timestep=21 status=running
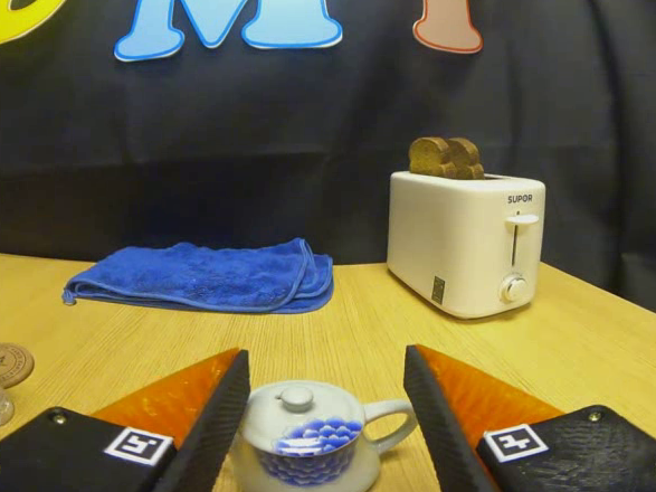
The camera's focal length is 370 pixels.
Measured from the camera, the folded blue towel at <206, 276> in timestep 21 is 43cm away.
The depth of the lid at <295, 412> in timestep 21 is 13cm.
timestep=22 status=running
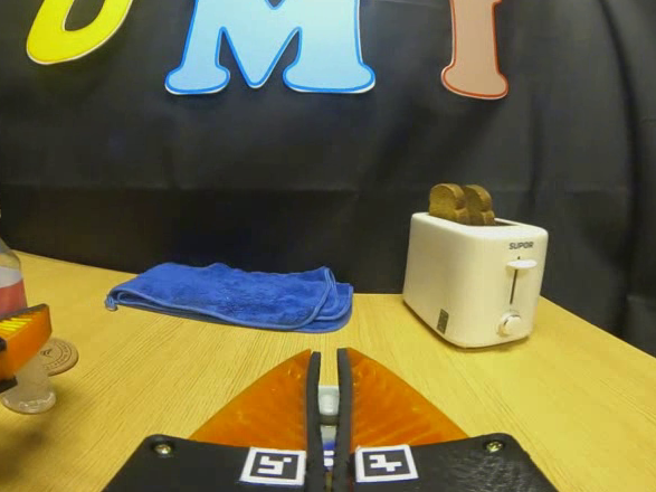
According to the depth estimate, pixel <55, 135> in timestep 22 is 50cm from the camera.
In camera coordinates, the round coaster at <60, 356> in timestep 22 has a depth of 29cm.
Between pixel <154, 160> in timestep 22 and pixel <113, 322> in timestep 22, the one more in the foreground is pixel <113, 322> in timestep 22.
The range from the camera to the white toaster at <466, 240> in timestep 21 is 34cm.
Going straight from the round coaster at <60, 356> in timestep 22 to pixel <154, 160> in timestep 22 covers 40cm.
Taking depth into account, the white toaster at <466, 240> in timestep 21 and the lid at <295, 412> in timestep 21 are 27cm apart.
